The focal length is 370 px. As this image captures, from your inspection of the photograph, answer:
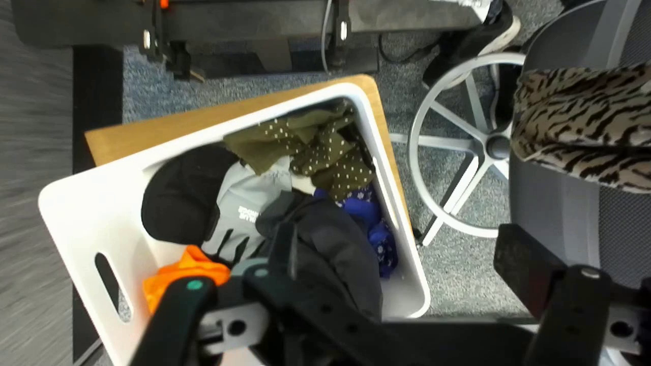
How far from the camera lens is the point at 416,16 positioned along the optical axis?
18.48 inches

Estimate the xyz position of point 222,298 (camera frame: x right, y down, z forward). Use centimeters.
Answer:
(-3.1, 3.4, 11.1)

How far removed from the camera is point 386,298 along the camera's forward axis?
0.518 m

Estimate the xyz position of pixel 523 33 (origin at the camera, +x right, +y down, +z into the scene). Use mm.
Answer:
(620, -480, 1179)

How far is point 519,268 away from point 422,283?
32.3cm

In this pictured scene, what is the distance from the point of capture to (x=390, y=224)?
49.9 centimetres

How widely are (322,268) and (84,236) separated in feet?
0.989

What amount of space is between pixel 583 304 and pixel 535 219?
431 mm

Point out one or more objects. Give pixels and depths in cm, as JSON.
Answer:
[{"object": "tiger-striped garment", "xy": [584, 122], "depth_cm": 26.4}, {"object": "grey garment", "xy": [249, 197], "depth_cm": 51.6}, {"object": "grey chair", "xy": [547, 218], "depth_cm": 44.6}, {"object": "basket", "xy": [76, 206], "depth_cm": 45.7}]

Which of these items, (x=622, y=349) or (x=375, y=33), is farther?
(x=375, y=33)

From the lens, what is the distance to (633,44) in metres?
0.350

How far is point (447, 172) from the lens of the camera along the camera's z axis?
1.312 meters

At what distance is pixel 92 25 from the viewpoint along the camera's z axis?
46.9 cm

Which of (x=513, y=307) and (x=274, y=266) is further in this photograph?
(x=513, y=307)

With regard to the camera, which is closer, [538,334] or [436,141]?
[538,334]

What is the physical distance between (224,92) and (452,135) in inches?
29.71

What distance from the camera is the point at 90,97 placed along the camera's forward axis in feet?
3.398

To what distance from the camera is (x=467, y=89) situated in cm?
105.6
